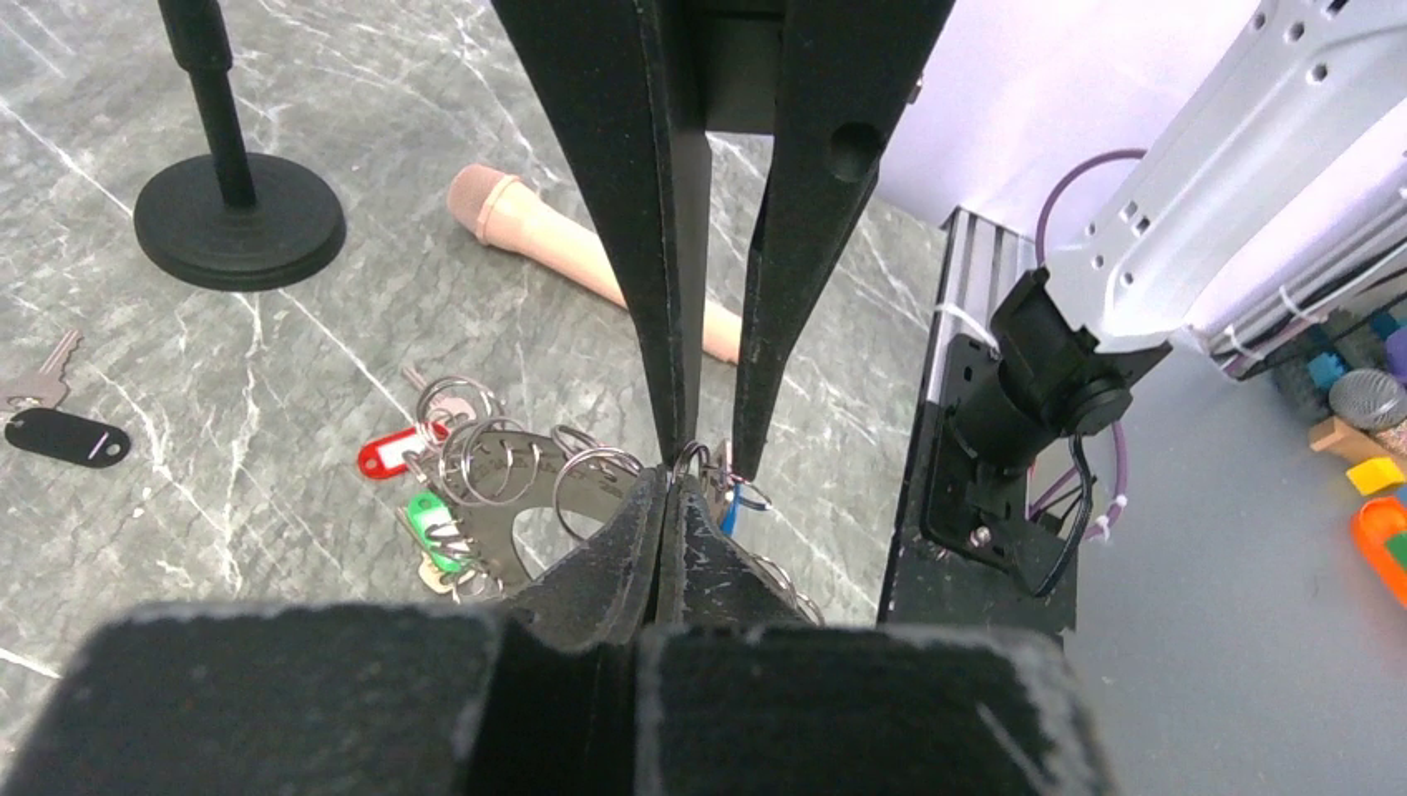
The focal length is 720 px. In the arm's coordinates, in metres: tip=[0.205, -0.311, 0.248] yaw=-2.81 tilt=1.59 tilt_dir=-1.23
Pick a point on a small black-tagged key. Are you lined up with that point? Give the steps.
Small black-tagged key: pixel (45, 431)
Going straight down, the gripper lands at: (543, 759)
Error right in the picture ≈ -0.253 m
Error up in the picture ≈ 0.119 m
Picture right, in the arm's axes = (cos(yaw), sin(yaw)) = (cos(-2.81), sin(-2.81)) = (-0.946, -0.326)
Picture up, in the arm's axes = (-sin(yaw), cos(yaw)) = (0.326, -0.946)
Move = error right × picture right + error up × picture up = -0.253 × (-0.946, -0.326) + 0.119 × (0.326, -0.946) = (0.278, -0.030) m
Target = tip + move = (0.205, -0.311) + (0.278, -0.030) = (0.483, -0.341) m
Length of the move = √(0.278² + (-0.030)²) = 0.280 m
Lined up (within 0.02 m)? 0.280 ≥ 0.02, so no
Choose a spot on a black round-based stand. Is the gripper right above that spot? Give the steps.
Black round-based stand: pixel (236, 214)
Going straight down, the gripper lands at: (543, 759)
Error right in the picture ≈ -0.228 m
Error up in the picture ≈ 0.272 m
Picture right, in the arm's axes = (cos(yaw), sin(yaw)) = (cos(-2.81), sin(-2.81)) = (-0.946, -0.326)
Picture up, in the arm's axes = (-sin(yaw), cos(yaw)) = (0.326, -0.946)
Move = error right × picture right + error up × picture up = -0.228 × (-0.946, -0.326) + 0.272 × (0.326, -0.946) = (0.304, -0.183) m
Target = tip + move = (0.205, -0.311) + (0.304, -0.183) = (0.509, -0.494) m
Length of the move = √(0.304² + (-0.183)²) = 0.355 m
Lined up (within 0.02 m)? 0.355 ≥ 0.02, so no
